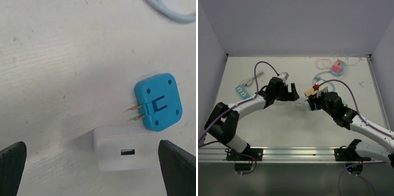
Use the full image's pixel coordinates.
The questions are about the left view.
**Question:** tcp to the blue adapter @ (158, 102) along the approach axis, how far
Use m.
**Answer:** approximately 0.105 metres

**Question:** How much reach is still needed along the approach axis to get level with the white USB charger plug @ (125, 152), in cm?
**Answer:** approximately 2.7 centimetres

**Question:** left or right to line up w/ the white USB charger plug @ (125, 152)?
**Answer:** right

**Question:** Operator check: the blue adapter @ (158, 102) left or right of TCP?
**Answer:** right

